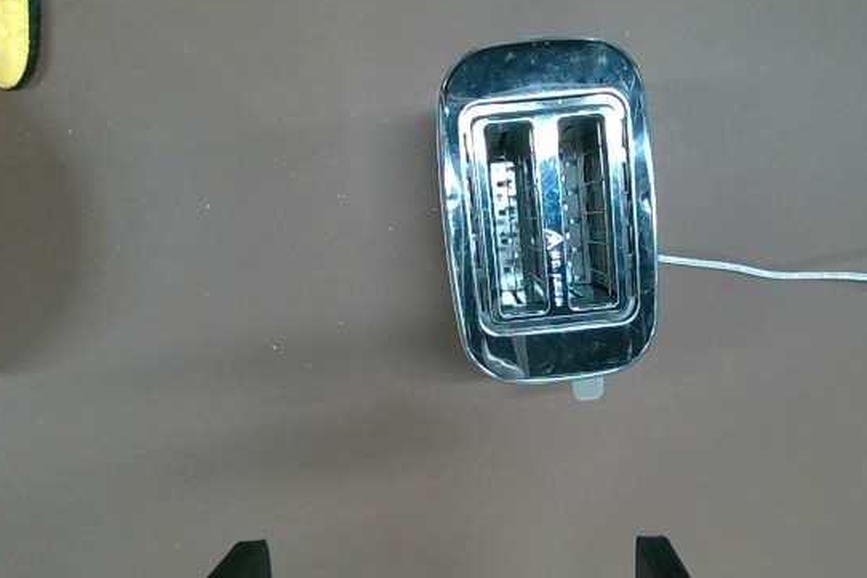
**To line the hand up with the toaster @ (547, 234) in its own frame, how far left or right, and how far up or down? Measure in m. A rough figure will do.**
The gripper should go 0.05 m right and 0.09 m up.

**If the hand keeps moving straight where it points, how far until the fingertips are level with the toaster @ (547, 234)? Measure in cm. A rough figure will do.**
30 cm more.

